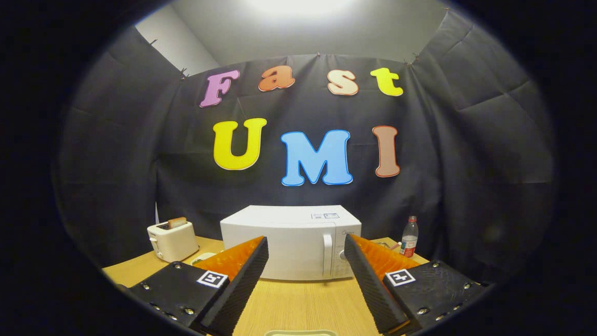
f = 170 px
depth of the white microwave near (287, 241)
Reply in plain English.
The white microwave near (287, 241) sits 406 mm from the camera.
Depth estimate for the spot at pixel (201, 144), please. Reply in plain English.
Seen from the camera, the spot at pixel (201, 144) lies at a depth of 834 mm.
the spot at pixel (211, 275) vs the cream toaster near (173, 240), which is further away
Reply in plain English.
Ranking the spot at pixel (211, 275) and the cream toaster near (173, 240) by depth, the farther comes out as the cream toaster near (173, 240).
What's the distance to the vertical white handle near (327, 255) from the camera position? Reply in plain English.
Seen from the camera, the vertical white handle near (327, 255) lies at a depth of 395 mm.
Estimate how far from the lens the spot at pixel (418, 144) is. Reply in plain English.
The spot at pixel (418, 144) lies at roughly 752 mm from the camera.
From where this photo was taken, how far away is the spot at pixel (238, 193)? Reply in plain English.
The depth of the spot at pixel (238, 193) is 802 mm.
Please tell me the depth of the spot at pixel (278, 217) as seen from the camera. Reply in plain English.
Along the camera's viewing axis, the spot at pixel (278, 217) is 514 mm out.
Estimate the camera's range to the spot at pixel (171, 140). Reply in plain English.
The spot at pixel (171, 140) is at a depth of 821 mm.
